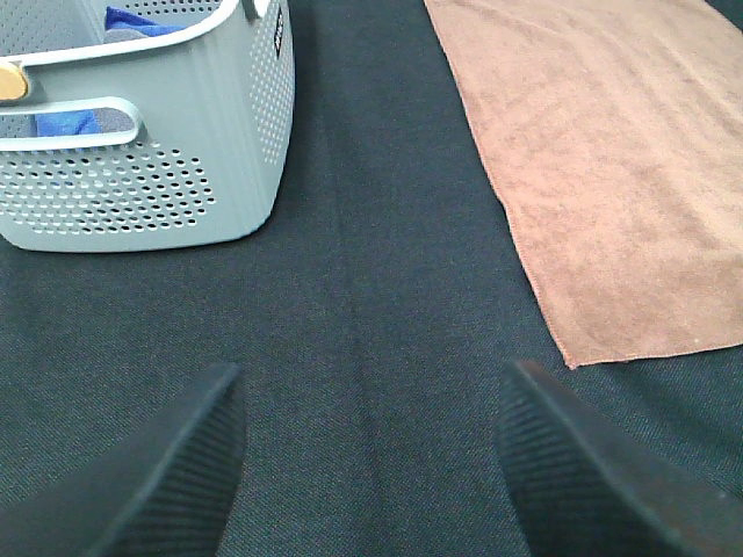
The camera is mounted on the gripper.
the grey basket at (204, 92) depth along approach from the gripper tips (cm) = 26.0
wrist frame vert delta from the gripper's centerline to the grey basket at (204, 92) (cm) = up by 4.0
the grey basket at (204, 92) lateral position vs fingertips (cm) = left by 9.6
